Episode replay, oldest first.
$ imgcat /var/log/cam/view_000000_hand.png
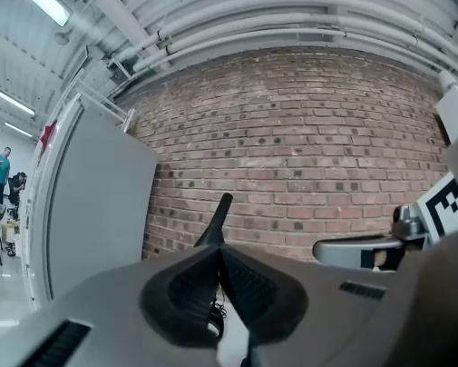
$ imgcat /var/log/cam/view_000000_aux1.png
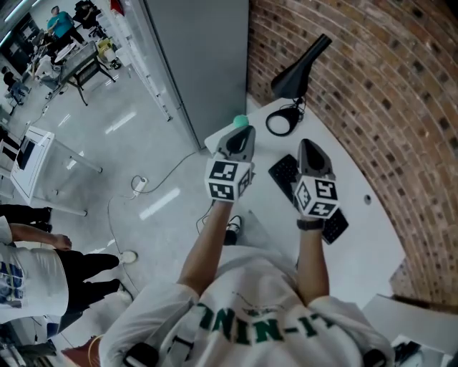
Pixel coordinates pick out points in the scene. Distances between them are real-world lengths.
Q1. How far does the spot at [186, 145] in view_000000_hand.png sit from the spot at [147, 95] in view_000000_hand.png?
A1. Approx. 988 millimeters

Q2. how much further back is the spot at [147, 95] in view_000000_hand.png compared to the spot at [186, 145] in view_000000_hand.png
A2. Approx. 341 millimeters

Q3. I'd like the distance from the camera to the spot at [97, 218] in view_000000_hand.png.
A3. Approx. 412 millimeters

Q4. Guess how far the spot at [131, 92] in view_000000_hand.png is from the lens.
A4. Approx. 1329 millimeters

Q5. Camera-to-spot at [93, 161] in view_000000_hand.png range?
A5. Approx. 391 millimeters

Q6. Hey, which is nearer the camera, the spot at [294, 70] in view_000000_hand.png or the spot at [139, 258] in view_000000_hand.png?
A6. The spot at [139, 258] in view_000000_hand.png

